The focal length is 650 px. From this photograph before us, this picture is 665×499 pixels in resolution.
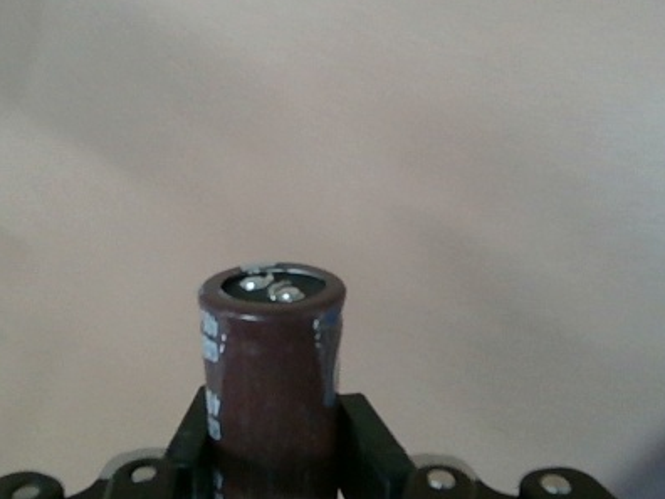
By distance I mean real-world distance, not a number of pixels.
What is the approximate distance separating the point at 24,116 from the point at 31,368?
135 millimetres

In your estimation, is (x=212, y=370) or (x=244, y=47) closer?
(x=212, y=370)

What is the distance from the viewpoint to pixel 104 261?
1.050ft

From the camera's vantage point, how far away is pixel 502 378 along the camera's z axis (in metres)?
0.322

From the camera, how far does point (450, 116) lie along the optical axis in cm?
27.9

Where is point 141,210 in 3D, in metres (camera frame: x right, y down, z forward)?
(-0.091, -0.019, 0.309)

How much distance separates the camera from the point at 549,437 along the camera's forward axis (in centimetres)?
33.1

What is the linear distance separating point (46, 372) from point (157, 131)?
0.486ft

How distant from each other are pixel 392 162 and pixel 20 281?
0.196 m

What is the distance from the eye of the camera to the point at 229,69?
11.04 inches

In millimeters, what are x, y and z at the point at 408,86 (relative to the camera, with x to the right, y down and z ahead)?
(33, -70, 276)

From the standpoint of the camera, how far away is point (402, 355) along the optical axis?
32.3 centimetres

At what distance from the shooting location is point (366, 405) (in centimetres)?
15.4

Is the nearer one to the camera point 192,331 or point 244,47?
point 244,47

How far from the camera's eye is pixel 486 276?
0.304 metres

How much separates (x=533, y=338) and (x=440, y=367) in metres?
0.046

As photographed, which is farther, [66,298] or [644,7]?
[66,298]

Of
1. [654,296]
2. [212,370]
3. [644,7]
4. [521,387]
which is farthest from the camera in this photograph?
[521,387]

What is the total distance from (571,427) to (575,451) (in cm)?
1.4

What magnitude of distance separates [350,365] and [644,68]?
0.622 feet

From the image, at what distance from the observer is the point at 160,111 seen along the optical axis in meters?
0.290

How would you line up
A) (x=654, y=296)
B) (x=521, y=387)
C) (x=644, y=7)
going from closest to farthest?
(x=644, y=7), (x=654, y=296), (x=521, y=387)

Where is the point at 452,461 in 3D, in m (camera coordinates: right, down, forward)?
(0.061, 0.108, 0.342)
